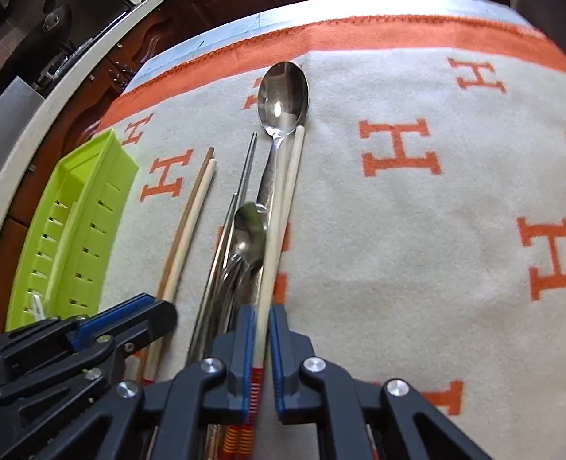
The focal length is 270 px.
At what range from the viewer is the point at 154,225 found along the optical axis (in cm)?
18.4

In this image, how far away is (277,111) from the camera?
0.173m

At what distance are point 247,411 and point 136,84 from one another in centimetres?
47.4

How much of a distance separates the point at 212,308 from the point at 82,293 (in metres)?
0.114

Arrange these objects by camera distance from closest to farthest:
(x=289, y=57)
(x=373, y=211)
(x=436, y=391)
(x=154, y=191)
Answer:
1. (x=436, y=391)
2. (x=373, y=211)
3. (x=154, y=191)
4. (x=289, y=57)

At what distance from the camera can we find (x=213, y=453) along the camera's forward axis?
0.099 meters

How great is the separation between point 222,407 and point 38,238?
0.277 meters

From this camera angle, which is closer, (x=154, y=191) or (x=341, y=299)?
(x=341, y=299)

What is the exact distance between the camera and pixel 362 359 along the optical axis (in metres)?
0.107

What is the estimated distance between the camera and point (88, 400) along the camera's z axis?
0.198ft

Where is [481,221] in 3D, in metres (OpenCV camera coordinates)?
(0.103, -0.006, 0.113)

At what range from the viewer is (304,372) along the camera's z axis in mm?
76

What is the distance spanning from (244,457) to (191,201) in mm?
157

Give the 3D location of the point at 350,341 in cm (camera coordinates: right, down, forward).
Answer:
(3.1, 5.0, 11.2)

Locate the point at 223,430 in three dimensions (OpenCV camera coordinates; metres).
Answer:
(-0.027, 0.097, 0.103)

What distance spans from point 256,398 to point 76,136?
0.550 m

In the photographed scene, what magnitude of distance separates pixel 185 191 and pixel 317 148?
0.098 meters

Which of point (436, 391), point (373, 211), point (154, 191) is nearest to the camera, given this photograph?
point (436, 391)

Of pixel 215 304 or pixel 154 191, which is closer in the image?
pixel 215 304

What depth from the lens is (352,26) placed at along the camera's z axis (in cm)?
22.2

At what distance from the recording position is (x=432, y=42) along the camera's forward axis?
7.06 inches

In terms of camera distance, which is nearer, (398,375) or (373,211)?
(398,375)

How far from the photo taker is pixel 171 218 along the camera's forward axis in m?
0.180
